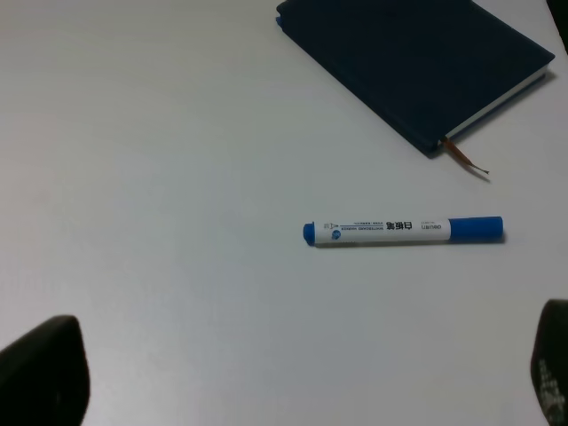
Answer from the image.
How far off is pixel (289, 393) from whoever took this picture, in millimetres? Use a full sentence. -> Relative to the camera, pixel (289, 393) sits at a depth of 333 mm.
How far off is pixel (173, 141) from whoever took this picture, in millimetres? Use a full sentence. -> Relative to the camera, pixel (173, 141) sits at a depth of 446 mm.
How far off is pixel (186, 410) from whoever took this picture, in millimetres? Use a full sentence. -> Relative to the camera, pixel (186, 410) sits at a depth of 327 mm.
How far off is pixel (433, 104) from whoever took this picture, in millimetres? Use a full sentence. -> Relative to the camera, pixel (433, 104) sits at a depth of 448 mm.
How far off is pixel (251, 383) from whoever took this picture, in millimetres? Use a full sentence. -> Relative to the camera, pixel (251, 383) sits at a depth of 336 mm.
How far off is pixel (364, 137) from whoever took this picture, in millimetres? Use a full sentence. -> Relative to the camera, pixel (364, 137) sits at a depth of 448 mm.
